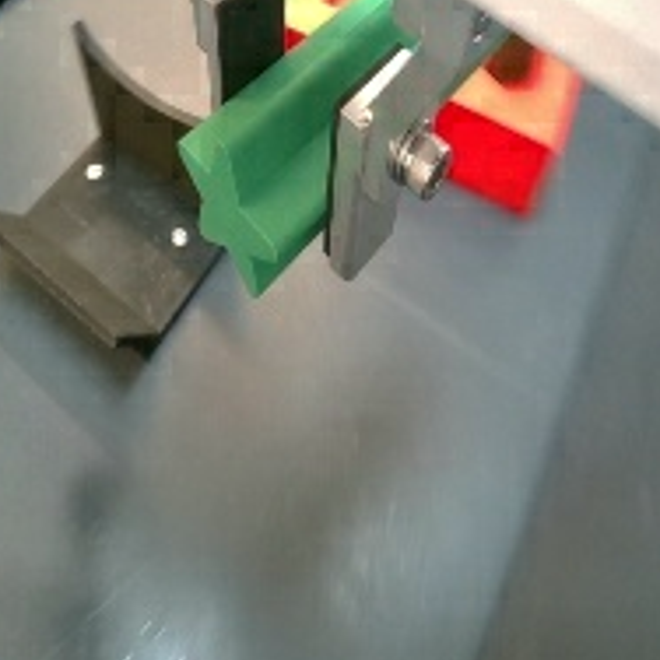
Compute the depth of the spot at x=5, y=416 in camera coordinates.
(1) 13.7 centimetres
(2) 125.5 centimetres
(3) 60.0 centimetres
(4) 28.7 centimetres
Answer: (4)
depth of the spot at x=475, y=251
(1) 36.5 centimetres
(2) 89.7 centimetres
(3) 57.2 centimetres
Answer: (1)
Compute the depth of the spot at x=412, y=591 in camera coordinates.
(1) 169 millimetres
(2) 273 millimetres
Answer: (2)
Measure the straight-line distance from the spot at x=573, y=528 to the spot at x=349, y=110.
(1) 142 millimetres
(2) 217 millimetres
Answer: (2)
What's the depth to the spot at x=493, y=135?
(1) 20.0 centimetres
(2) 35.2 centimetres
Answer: (2)
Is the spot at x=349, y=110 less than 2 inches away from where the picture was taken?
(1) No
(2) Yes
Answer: (1)
